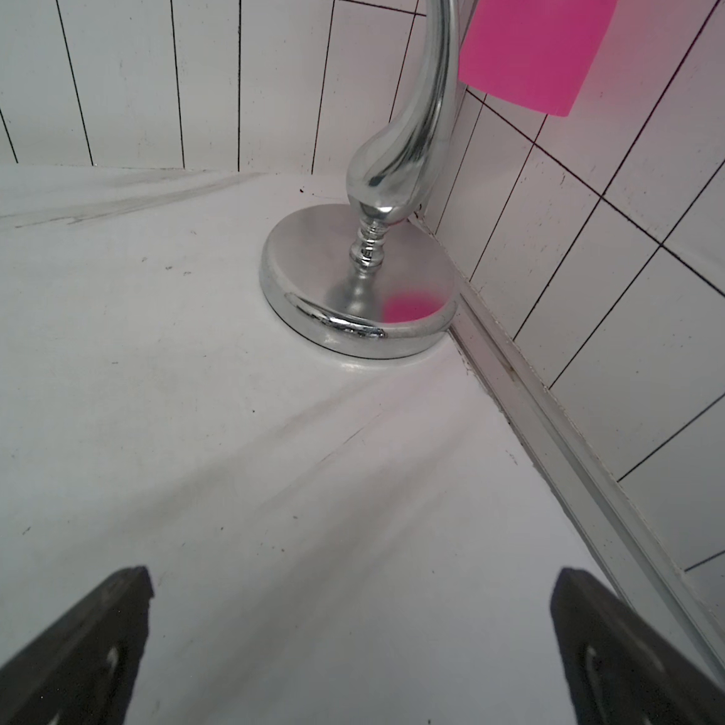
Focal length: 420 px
**Question:** Compute the distance from the fingertips to the chrome stand @ (353, 302). Give it in cm. No need to be exact. Leave out the unit.
**Answer:** 20

